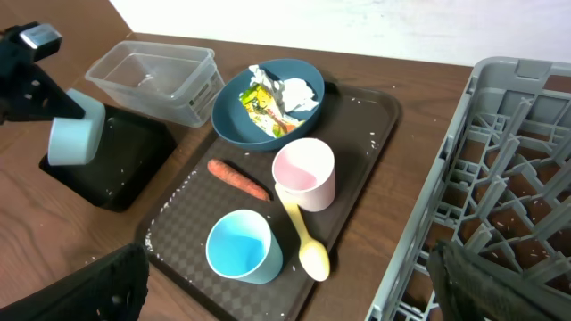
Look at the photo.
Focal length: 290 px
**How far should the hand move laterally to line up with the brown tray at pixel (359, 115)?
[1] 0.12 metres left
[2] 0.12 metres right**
2

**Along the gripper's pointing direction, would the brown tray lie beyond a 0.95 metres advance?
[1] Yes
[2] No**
2

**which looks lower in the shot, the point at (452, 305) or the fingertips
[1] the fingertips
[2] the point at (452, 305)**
2

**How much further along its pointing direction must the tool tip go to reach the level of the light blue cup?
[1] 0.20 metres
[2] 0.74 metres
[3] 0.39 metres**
1

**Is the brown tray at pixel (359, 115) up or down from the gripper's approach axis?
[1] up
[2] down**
2

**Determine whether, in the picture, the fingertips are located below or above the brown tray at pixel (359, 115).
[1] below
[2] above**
1

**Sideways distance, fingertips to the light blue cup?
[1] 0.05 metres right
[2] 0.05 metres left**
2

